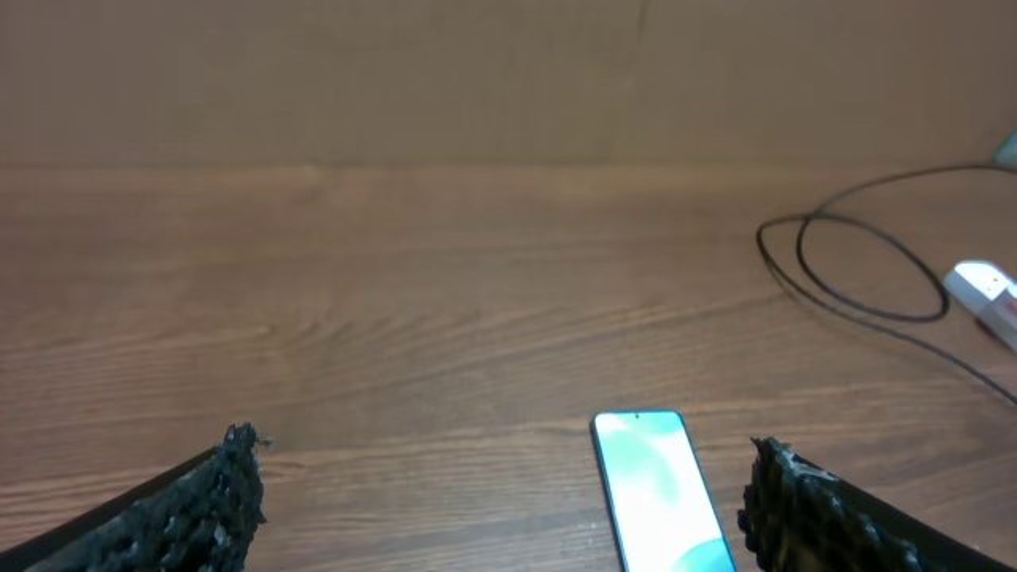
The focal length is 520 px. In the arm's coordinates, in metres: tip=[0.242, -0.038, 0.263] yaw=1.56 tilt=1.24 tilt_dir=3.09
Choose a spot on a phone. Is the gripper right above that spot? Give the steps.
Phone: at (669, 534)
Where the gripper would land: below the picture
Gap right in the picture: about 0.144 m
Gap up in the picture: about 0.086 m
Picture right, in the arm's axes = (cos(yaw), sin(yaw)) = (cos(1.56), sin(1.56)) = (0.011, 1.000)
Picture up, in the arm's axes = (-sin(yaw), cos(yaw)) = (-1.000, 0.011)
Move = gap right * picture right + gap up * picture up = 0.144 * (0.011, 1.000) + 0.086 * (-1.000, 0.011) = (-0.084, 0.145) m
Target = tip + move = (0.242, -0.038) + (-0.084, 0.145) = (0.158, 0.107) m
Length of the move = sqrt((-0.084)^2 + 0.145^2) = 0.168 m
Lined up (within 0.02 m)? 0.168 >= 0.02, so no
